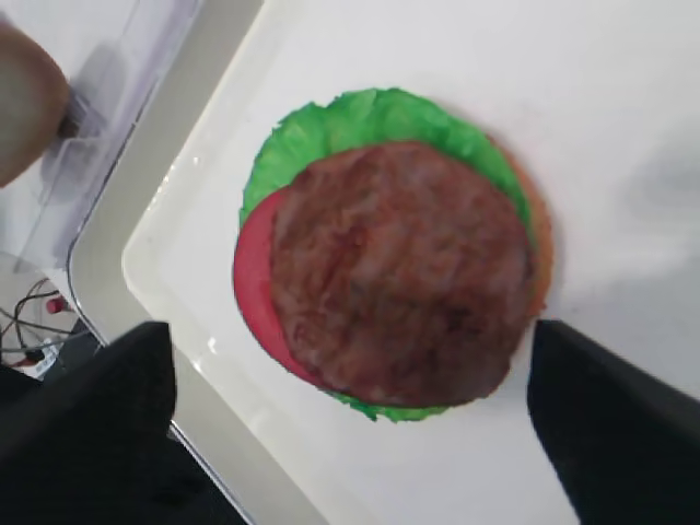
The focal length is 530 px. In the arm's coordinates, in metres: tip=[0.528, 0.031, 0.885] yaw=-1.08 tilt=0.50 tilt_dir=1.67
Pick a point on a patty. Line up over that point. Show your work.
Patty: pixel (406, 269)
Spot straight below the gripper: (461, 269)
Offset right in the image ≈ 0.002 m
Offset up in the image ≈ 0.014 m
Image right, in the arm's axes = (cos(yaw), sin(yaw)) = (cos(-1.08), sin(-1.08)) = (0.471, -0.882)
Image up, in the arm's axes = (-sin(yaw), cos(yaw)) = (0.882, 0.471)
Move = offset right × image right + offset up × image up = 0.002 × (0.471, -0.882) + 0.014 × (0.882, 0.471) = (0.013, 0.005) m
Target = tip + move = (0.528, 0.031) + (0.013, 0.005) = (0.541, 0.036) m
Length of the move = √(0.013² + 0.005²) = 0.014 m
Lined up before the move (within 0.02 m)? 0.014 < 0.02, so yes
